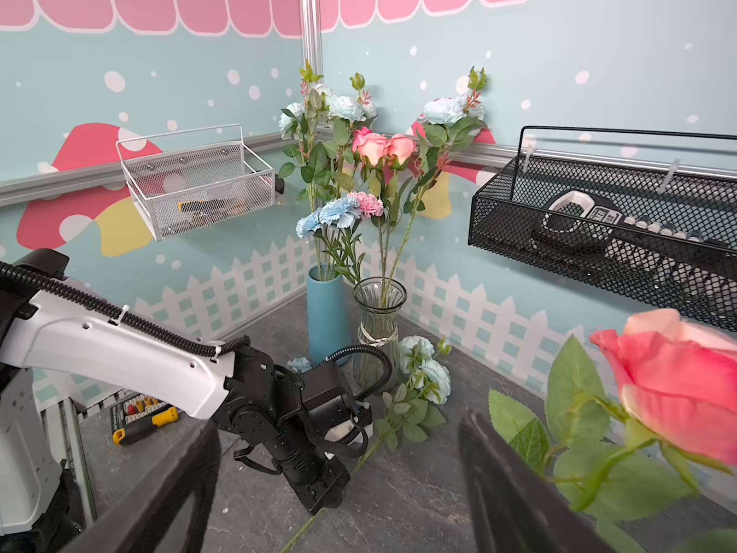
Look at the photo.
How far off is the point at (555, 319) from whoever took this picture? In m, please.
The point at (555, 319) appears at a camera distance of 0.656 m.
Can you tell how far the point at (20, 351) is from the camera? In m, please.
The image puts the point at (20, 351) at a depth of 0.216 m.
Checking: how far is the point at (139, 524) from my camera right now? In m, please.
The depth at the point at (139, 524) is 0.057 m.
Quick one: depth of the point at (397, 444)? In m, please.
In this image, the depth of the point at (397, 444) is roughly 0.578 m.
